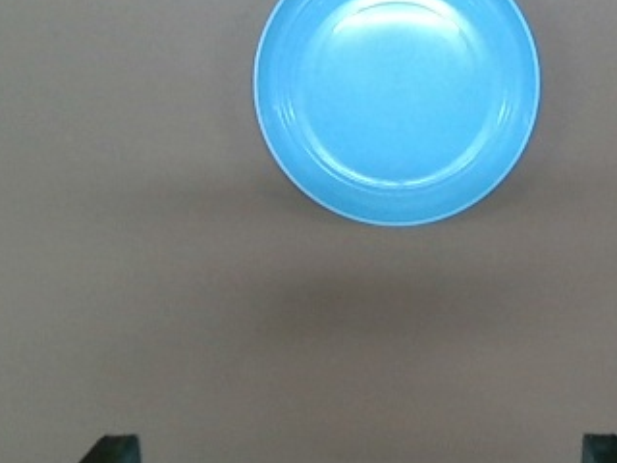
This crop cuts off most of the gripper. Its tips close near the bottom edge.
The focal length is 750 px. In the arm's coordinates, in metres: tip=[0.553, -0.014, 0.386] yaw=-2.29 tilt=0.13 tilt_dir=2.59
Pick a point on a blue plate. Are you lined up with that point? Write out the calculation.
Blue plate: at (398, 83)
Going straight down, the gripper lands at: (385, 141)
Gap right in the picture ~ 0.010 m
Gap up in the picture ~ 0.040 m
Picture right, in the arm's axes = (cos(yaw), sin(yaw)) = (cos(-2.29), sin(-2.29)) = (-0.659, -0.752)
Picture up, in the arm's axes = (-sin(yaw), cos(yaw)) = (0.752, -0.659)
Move = gap right * picture right + gap up * picture up = 0.010 * (-0.659, -0.752) + 0.040 * (0.752, -0.659) = (0.023, -0.034) m
Target = tip + move = (0.553, -0.014) + (0.023, -0.034) = (0.576, -0.048) m
Length of the move = sqrt(0.023**2 + (-0.034)**2) = 0.041 m
Lined up (within 0.02 m)? 0.041 >= 0.02, so no
